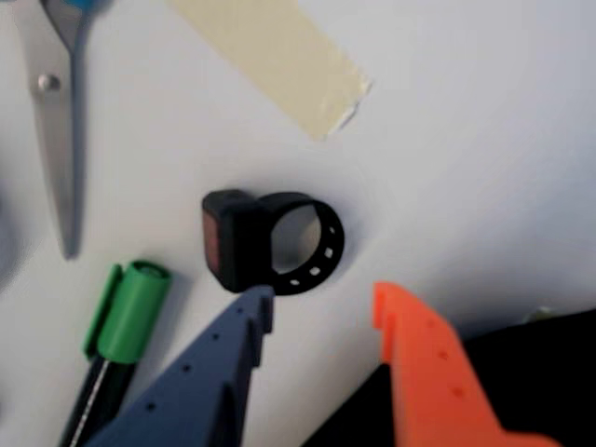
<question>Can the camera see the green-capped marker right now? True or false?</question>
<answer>True.</answer>
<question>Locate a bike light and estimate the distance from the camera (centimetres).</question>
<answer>(244, 244), 20.9 cm</answer>
